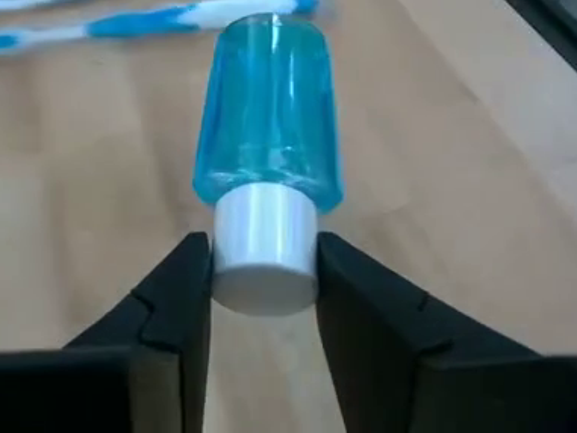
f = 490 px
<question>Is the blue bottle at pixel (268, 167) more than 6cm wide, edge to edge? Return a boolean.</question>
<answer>False</answer>
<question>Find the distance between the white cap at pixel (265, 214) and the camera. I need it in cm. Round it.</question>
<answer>10cm.</answer>
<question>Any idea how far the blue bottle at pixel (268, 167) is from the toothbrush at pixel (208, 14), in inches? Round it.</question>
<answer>6in.</answer>
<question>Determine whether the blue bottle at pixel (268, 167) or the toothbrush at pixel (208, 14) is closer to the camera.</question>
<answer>The blue bottle.</answer>
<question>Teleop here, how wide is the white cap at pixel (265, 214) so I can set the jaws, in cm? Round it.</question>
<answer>2cm.</answer>
